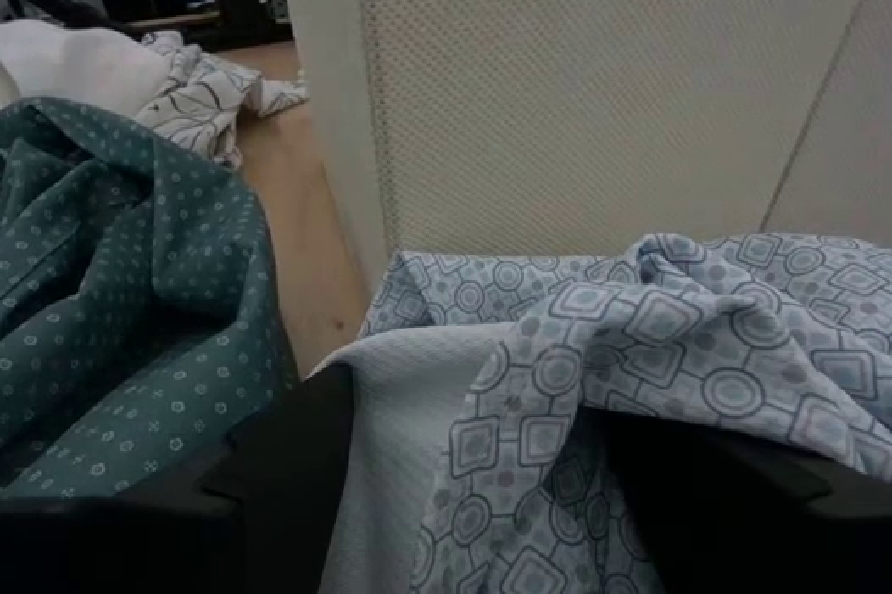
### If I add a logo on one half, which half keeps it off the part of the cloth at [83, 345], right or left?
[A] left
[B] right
B

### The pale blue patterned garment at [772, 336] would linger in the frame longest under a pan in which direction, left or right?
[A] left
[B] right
B

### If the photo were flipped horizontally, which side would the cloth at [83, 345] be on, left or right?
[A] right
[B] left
A

